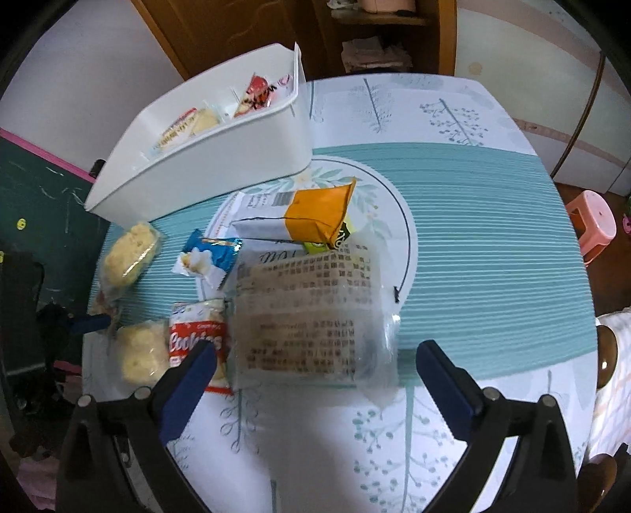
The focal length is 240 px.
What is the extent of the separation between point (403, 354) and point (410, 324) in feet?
0.071

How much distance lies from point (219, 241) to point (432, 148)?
0.227 meters

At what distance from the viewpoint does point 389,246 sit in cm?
18.1

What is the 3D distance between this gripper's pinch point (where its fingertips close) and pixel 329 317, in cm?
1.7

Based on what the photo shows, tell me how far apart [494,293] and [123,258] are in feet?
1.206

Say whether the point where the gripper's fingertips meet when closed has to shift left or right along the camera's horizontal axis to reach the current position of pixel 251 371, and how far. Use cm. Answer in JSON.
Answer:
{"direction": "left", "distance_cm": 4.1}

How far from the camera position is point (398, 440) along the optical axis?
0.424 feet

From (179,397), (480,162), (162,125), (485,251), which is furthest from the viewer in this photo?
(162,125)

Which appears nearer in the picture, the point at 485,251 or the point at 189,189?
the point at 485,251

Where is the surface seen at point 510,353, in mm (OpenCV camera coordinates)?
(144, 61, 128)

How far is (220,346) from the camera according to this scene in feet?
0.565

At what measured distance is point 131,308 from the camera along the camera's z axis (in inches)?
8.91

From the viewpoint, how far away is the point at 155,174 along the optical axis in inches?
7.39

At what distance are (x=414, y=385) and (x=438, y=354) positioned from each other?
2.66 inches

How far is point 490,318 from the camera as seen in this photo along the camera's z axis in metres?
0.142

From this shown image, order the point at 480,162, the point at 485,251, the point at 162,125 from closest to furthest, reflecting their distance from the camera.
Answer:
the point at 485,251 < the point at 480,162 < the point at 162,125

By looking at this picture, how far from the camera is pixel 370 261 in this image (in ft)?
0.443

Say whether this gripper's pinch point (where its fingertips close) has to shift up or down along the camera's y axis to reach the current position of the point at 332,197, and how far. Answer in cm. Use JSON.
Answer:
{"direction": "up", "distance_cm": 8.9}

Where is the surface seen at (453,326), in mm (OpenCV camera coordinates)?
(97, 39, 148)

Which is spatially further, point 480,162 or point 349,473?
point 480,162

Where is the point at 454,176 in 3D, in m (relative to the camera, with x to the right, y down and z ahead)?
(0.130, -0.090, 0.189)

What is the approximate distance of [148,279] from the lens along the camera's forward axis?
0.233 metres

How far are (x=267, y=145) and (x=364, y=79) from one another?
24.4 centimetres

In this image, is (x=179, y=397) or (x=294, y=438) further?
(x=294, y=438)

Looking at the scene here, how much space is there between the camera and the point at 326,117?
0.258m

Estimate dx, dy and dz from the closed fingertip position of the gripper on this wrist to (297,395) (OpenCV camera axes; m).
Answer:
(-0.014, 0.053, 0.028)

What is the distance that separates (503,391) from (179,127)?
50.4 cm
